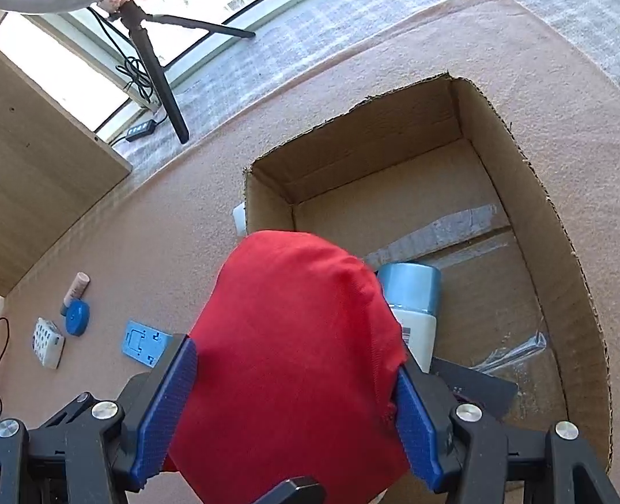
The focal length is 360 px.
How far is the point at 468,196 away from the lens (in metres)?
0.22

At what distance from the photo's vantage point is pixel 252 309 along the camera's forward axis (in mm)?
110

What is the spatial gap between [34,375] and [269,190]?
51.7 cm

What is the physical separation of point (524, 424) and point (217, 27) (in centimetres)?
52.4

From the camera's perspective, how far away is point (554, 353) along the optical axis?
0.16 meters

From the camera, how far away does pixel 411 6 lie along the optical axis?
1.064 ft

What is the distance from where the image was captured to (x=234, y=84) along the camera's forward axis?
1.355 feet

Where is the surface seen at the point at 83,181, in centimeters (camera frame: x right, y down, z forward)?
(-33.6, -10.6, 44.5)

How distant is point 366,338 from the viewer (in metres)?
0.10

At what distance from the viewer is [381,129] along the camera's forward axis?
0.23 m

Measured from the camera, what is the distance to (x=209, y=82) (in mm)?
446

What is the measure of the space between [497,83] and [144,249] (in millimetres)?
395

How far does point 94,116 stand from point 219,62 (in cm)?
25.9

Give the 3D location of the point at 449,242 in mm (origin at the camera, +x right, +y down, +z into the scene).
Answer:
(91, -6, 220)

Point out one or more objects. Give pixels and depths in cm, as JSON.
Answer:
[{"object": "blue round case", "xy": [78, 317], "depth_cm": 38.1}, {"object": "dark card", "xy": [480, 385], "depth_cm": 17.4}, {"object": "blue cap", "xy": [411, 299], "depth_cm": 19.2}, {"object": "box", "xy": [566, 253], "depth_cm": 13.6}, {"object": "small tube", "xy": [76, 285], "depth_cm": 40.0}, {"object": "patterned tissue pack", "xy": [48, 342], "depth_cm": 37.8}]

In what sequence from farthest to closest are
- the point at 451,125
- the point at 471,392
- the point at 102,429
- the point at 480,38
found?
the point at 480,38 > the point at 451,125 > the point at 471,392 > the point at 102,429

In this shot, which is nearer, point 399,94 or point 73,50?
point 399,94
